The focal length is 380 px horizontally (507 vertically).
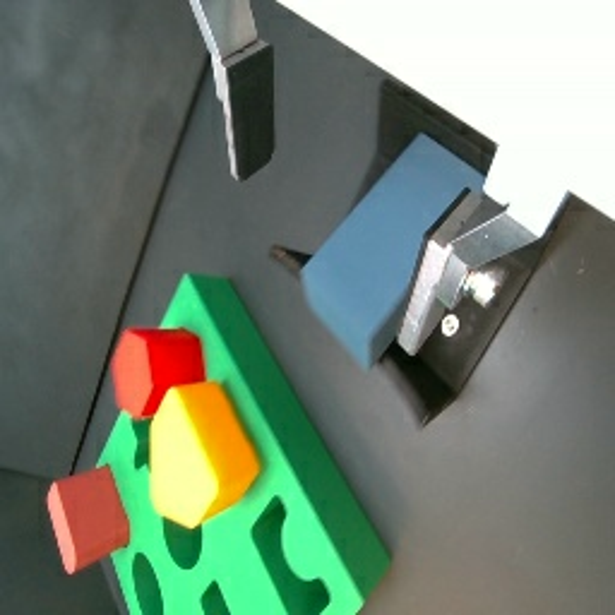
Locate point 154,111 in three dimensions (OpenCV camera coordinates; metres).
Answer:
(-0.148, -0.152, 0.382)

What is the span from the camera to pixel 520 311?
0.225 metres

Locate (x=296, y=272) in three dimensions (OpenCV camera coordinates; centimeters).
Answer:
(-0.2, -1.8, 24.0)

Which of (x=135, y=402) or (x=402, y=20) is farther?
(x=135, y=402)

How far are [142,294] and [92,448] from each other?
0.186 metres

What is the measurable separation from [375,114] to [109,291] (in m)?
0.337

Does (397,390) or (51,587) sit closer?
(397,390)

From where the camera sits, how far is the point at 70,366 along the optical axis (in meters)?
0.465

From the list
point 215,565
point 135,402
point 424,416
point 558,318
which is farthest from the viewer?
point 215,565

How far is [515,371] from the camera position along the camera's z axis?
0.741 ft

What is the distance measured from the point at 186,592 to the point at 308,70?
0.344m

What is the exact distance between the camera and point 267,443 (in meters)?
0.267

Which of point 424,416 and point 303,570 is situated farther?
point 303,570

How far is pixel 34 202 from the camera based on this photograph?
396 millimetres

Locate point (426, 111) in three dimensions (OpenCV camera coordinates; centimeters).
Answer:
(7.5, -8.9, 22.2)

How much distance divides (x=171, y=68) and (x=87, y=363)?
0.286 metres

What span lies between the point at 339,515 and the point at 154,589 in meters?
0.224

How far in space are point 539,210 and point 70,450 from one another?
57.8 centimetres

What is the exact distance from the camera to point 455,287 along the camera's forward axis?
0.113 metres

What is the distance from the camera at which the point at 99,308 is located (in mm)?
445

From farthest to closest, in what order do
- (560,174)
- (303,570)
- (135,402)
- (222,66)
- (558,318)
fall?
(135,402), (303,570), (558,318), (222,66), (560,174)

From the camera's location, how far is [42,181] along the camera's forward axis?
389 mm

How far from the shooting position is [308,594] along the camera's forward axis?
0.913 ft
